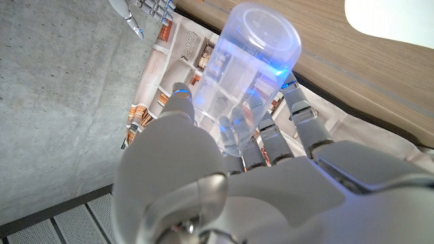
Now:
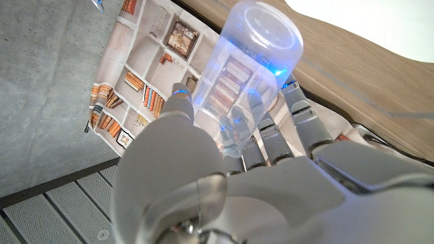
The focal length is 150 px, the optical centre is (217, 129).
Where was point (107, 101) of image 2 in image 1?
[142, 120]
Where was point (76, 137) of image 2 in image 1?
[113, 153]
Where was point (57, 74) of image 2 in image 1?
[102, 98]
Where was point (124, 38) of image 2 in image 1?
[158, 63]
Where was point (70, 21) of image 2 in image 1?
[115, 52]
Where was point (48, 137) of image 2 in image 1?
[92, 153]
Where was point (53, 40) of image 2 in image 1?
[101, 69]
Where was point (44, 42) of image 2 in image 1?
[94, 72]
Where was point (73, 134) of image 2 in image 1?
[111, 150]
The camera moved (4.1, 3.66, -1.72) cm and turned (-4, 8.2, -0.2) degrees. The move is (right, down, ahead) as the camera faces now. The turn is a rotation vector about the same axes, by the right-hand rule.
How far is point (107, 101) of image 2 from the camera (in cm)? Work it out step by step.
Match in image 1: (142, 120)
Lens distortion: small
Corrected for the turn = (142, 120) rotated by (4, -8.2, 0.2) degrees = (112, 108)
Parallax in y = 108 - 101 = 7 px, too small to triangulate
Depth ≈ 91.5 cm
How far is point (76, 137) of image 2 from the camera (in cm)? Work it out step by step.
Match in image 1: (113, 153)
Lens distortion: small
Corrected for the turn = (113, 153) rotated by (4, -8.2, 0.2) degrees = (79, 144)
Parallax in y = 144 - 137 = 7 px, too small to triangulate
Depth ≈ 118.7 cm
